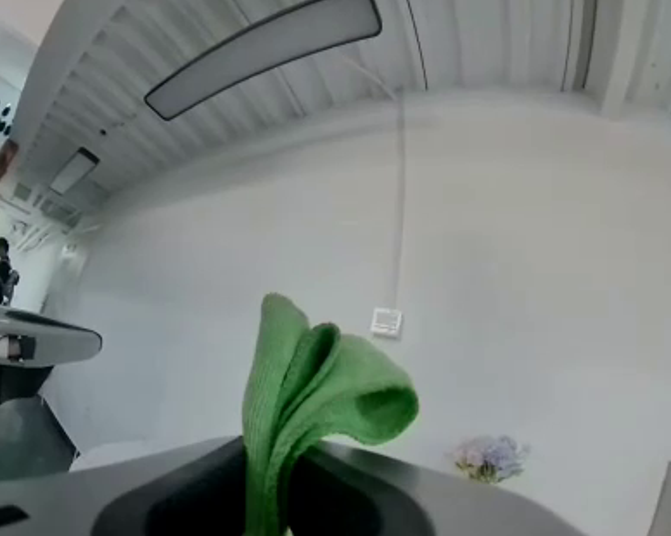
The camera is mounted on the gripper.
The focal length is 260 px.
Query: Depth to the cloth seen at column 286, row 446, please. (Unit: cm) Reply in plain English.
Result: The cloth seen at column 286, row 446 has a depth from the camera of 7.9 cm.
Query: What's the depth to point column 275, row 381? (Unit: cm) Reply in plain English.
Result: The depth at point column 275, row 381 is 9.2 cm.
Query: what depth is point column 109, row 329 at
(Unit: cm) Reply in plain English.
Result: Point column 109, row 329 lies at roughly 136.3 cm from the camera.
